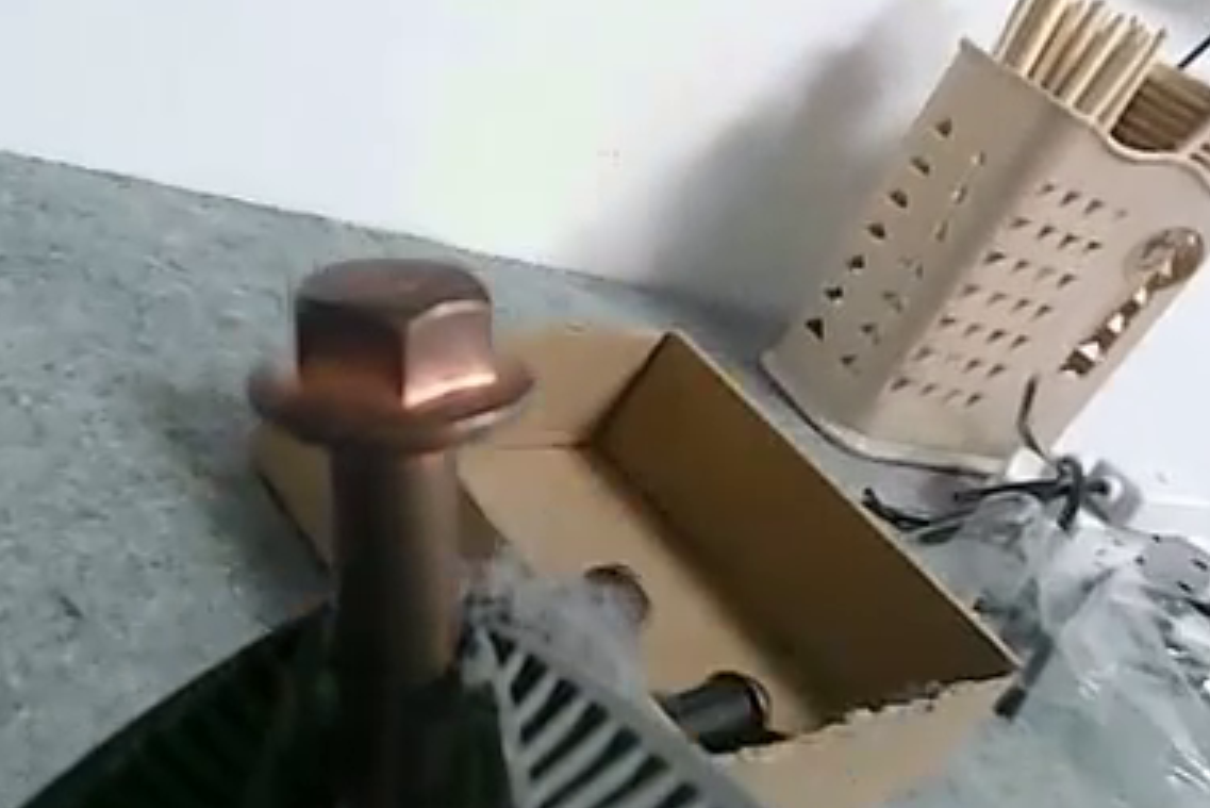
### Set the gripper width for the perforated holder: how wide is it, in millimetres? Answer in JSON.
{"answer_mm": 206}

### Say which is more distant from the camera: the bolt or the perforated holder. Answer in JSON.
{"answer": "perforated holder"}

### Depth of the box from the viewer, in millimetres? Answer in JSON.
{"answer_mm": 342}

